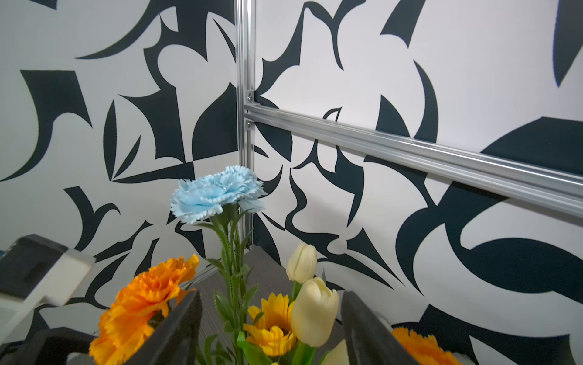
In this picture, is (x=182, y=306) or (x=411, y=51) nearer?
(x=182, y=306)

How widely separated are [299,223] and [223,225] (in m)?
0.392

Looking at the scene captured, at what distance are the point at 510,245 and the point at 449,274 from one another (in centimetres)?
8.6

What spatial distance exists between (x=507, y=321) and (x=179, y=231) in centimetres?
62.4

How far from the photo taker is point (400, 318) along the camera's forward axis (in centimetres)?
39.0

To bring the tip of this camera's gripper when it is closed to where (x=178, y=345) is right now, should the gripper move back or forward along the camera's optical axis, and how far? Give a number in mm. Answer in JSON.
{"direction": "back", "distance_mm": 22}

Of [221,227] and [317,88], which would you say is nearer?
[221,227]

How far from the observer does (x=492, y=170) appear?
8.95 inches

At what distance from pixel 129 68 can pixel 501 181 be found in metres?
0.557

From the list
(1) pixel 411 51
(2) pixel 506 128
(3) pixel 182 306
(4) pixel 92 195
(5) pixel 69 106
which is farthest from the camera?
(4) pixel 92 195

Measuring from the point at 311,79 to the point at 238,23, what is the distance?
8.43 inches

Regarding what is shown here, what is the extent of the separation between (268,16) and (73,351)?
0.546m

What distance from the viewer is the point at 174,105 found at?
0.423 meters

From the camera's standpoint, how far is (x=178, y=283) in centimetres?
14.5

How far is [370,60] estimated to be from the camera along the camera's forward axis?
31.0 cm

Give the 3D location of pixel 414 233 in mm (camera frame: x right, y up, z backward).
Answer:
(220, -76, -335)

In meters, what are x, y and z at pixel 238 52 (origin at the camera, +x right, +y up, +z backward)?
(-0.097, 0.283, -0.469)

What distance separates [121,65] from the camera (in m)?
0.347

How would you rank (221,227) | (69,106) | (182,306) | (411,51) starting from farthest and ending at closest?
(69,106) > (411,51) > (221,227) > (182,306)

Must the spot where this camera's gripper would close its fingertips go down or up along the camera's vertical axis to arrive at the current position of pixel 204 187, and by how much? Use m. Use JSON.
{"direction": "up", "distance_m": 0.048}

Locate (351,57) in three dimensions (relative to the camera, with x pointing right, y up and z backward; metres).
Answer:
(0.114, 0.191, -0.329)

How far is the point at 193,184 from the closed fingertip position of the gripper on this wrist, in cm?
9.4

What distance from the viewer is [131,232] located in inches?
17.66

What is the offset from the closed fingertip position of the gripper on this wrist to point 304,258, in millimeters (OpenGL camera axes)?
(27, -30, -143)

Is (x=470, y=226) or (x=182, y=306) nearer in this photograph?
(x=182, y=306)

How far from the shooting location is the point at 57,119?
1.040ft

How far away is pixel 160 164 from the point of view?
17.44 inches
